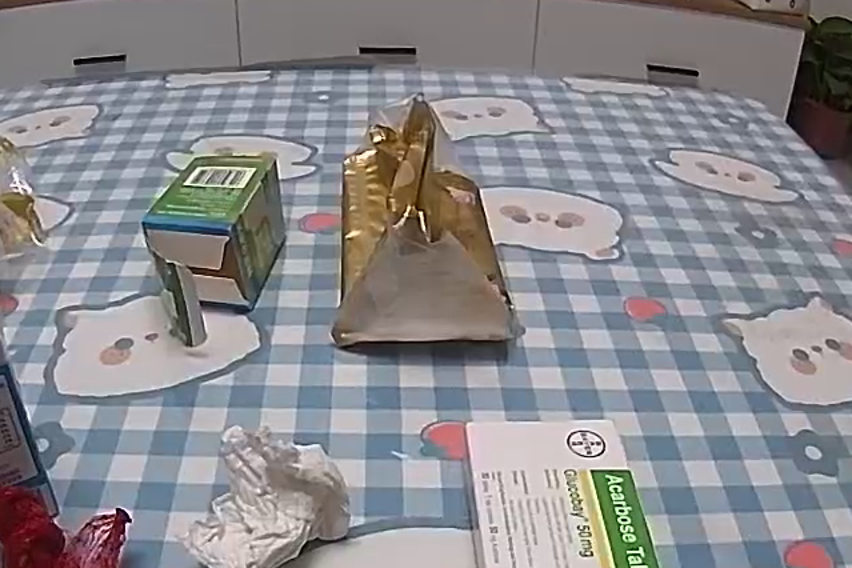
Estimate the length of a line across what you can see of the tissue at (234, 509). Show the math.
Real size ≈ 5.9 cm
Edges: (180, 540), (329, 457)
Apparent size = √((329 - 180)² + (540 - 457)²) = 171 px
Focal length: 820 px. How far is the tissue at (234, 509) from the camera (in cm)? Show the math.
Depth = focal length × real size / apparent size = 820 × 5.9 / 171 = 28.3 cm
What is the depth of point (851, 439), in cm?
33.0
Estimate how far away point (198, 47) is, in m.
1.486
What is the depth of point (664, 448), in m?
0.330
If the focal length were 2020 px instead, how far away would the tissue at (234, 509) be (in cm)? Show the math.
Depth = focal length × real size / apparent size = 2020 × 5.9 / 171 = 69.7 cm
